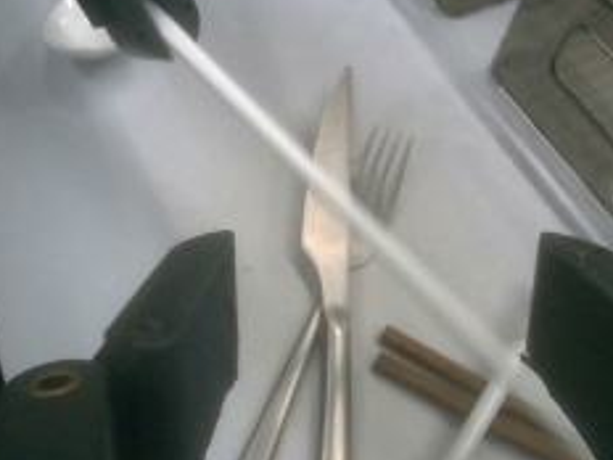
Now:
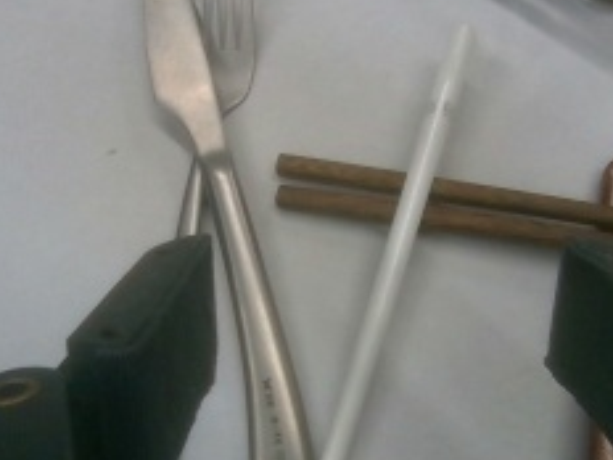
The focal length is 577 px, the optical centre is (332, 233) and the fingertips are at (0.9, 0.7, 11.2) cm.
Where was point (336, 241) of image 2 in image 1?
[413, 416]
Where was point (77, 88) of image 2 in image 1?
[233, 203]
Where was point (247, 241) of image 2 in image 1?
[343, 391]
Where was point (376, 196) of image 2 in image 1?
[455, 391]
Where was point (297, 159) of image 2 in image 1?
[399, 335]
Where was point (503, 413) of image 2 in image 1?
out of view
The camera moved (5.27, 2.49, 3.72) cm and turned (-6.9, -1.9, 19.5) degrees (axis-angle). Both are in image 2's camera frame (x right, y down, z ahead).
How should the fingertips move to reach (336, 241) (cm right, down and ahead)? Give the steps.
Same point in image 1: (413, 416)
Lens distortion: small
With the camera's turn undone = (413, 416) rotated by (6.9, 1.9, -19.5) degrees = (474, 305)
Disparity in x = 474 − 336 = 138 px
Pixels from centre = 474 − 332 = 142 px
Depth = (focal length × move right − pixels from centre × move ahead) ÷ disparity = (577 × 5.27 − 142 × 3.72) ÷ 138 = (3040.79 − 528.24) ÷ 138 = 2512.55 ÷ 138 = 18.2 cm
Right of the camera = (x − centre x) × depth ÷ focal length = (336 − 332) × 18.2 ÷ 577 = 0.1 cm
Down from the camera = (y − centre y) × depth ÷ focal length = (241 − 233) × 18.2 ÷ 577 = 0.3 cm
Offset = (right, down, depth) − fingertips = (0.1, 0.3, 18.2) − (0.9, 0.7, 11.2) = (-0.8, -0.4, 7.0) cm
Is that point where the fingertips would close? no
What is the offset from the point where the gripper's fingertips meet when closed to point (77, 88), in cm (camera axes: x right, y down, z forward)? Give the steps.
Same point in image 1: (233, 203)
Lens distortion: small
With the camera's turn undone = (233, 203) rotated by (6.9, 1.9, -19.5) degrees = (235, 166)
Disparity in x = 235 − 77 = 158 px
Pixels from centre = 235 − 332 = -97 px
Depth = (focal length × move right − pixels from centre × move ahead) ÷ disparity = (577 × 5.27 − (-97) × 3.72) ÷ 158 = (3040.79 − (-360.84)) ÷ 158 = 3401.63 ÷ 158 = 21.5 cm
Right of the camera = (x − centre x) × depth ÷ focal length = (77 − 332) × 21.5 ÷ 577 = -9.5 cm
Down from the camera = (y − centre y) × depth ÷ focal length = (88 − 233) × 21.5 ÷ 577 = -5.4 cm
Offset = (right, down, depth) − fingertips = (-9.5, -5.4, 21.5) − (0.9, 0.7, 11.2) = (-10.4, -6.1, 10.3) cm
Is that point where the fingertips would close? no
